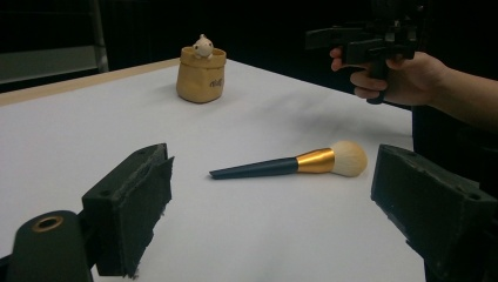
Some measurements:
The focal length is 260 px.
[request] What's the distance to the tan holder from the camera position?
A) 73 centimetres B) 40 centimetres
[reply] B
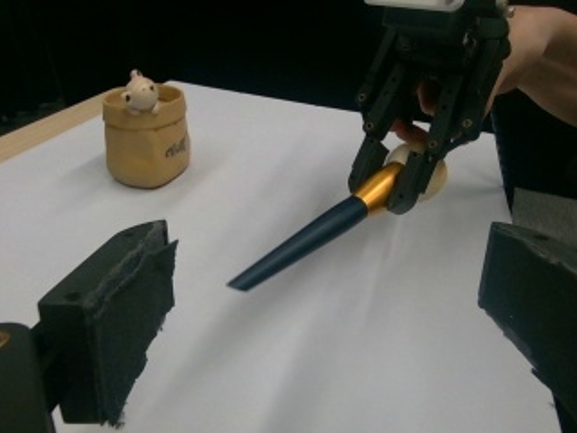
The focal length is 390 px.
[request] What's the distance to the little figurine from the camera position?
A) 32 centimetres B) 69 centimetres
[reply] A
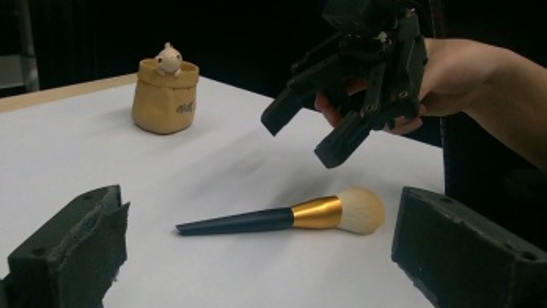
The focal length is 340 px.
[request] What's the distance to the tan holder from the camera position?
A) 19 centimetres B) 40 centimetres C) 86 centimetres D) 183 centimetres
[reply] B
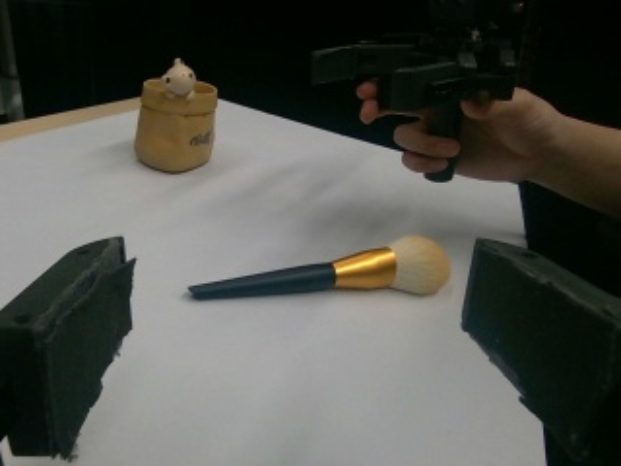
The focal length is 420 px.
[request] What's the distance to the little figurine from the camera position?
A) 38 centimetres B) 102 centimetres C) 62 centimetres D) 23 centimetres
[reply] A
